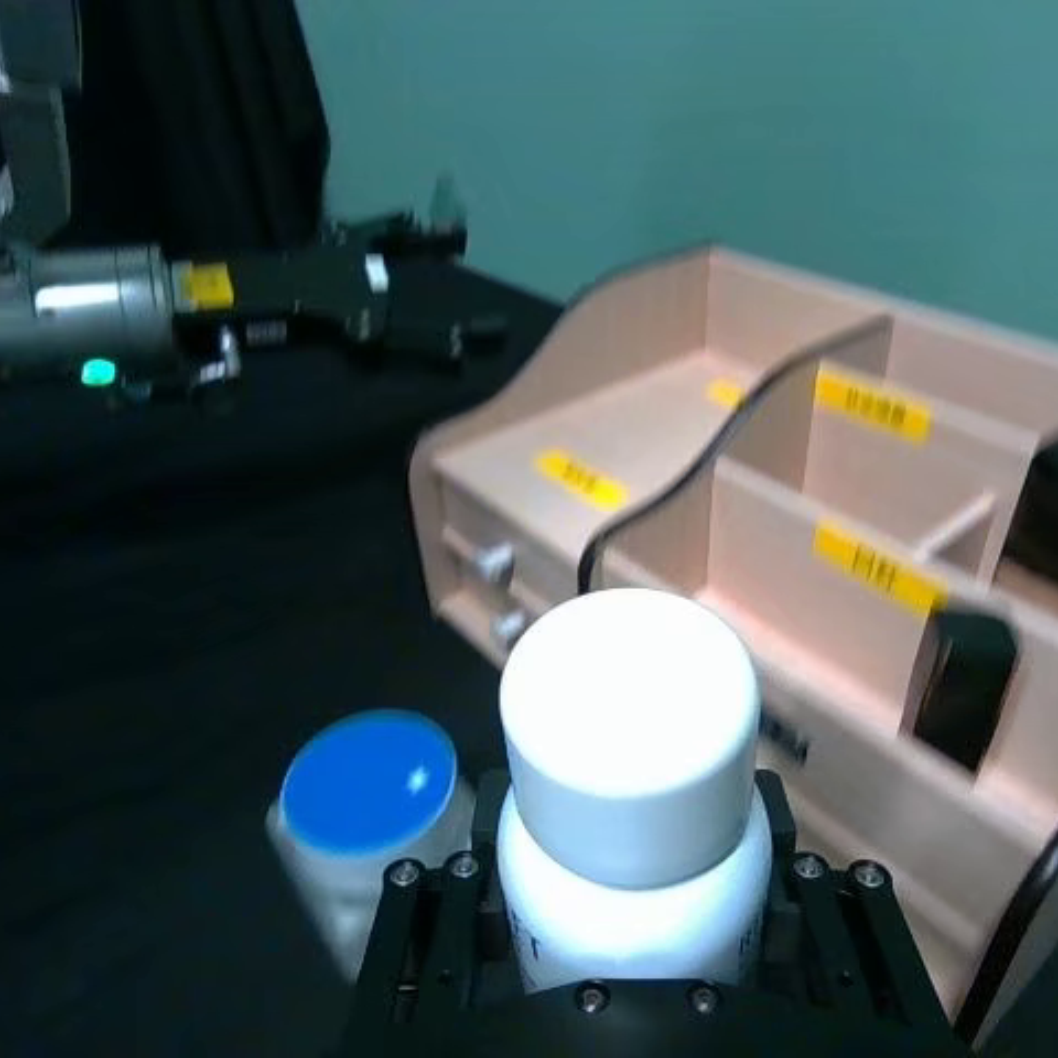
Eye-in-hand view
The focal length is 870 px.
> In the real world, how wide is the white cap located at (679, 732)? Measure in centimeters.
Approx. 3.3 centimeters
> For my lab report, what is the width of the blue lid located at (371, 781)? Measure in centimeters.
Approx. 5.3 centimeters
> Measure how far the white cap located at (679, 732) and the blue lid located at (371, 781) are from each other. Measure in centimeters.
Approx. 18.4 centimeters
